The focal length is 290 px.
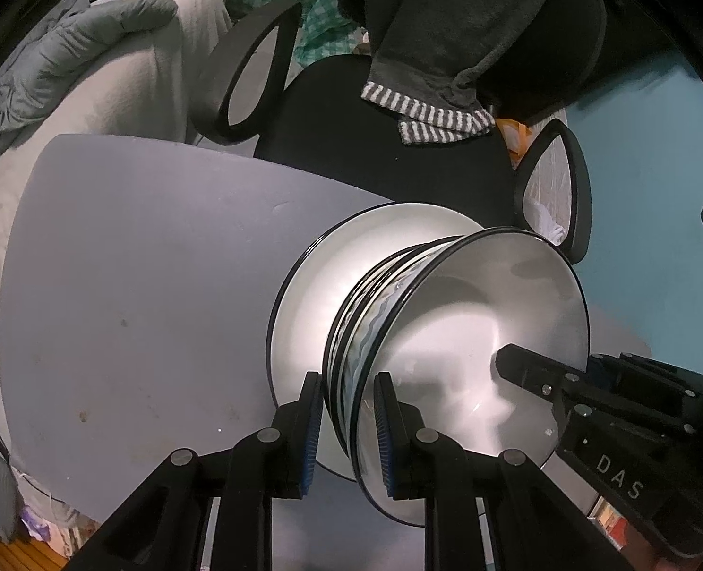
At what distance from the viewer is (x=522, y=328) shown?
121 millimetres

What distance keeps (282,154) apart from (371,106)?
18.1 centimetres

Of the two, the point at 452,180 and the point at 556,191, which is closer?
the point at 452,180

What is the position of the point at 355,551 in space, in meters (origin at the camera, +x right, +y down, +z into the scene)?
(0.005, 0.254, 0.190)

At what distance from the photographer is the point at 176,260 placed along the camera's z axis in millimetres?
171

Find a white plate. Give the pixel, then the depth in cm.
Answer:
(312, 294), 14.4 cm

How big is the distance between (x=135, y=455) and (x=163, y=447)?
34 mm

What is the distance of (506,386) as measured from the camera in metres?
0.131

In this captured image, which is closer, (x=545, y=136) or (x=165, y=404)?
(x=165, y=404)

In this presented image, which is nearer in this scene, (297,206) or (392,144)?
(297,206)

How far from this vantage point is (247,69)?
0.282 metres

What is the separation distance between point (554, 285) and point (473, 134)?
489mm

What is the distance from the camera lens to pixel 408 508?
82mm

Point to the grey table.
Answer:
(137, 294)

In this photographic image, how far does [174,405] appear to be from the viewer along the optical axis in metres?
0.166

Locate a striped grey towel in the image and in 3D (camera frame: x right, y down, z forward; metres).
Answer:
[439,115], at (0.158, -0.308, 0.439)

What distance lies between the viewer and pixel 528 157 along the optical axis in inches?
18.03

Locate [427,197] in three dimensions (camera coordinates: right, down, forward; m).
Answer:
(0.126, -0.148, 0.457)

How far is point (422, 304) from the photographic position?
0.127 meters

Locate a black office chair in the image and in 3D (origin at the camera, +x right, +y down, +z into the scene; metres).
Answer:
(387, 148), at (0.060, -0.230, 0.443)

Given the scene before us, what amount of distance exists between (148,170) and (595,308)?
31.71 inches
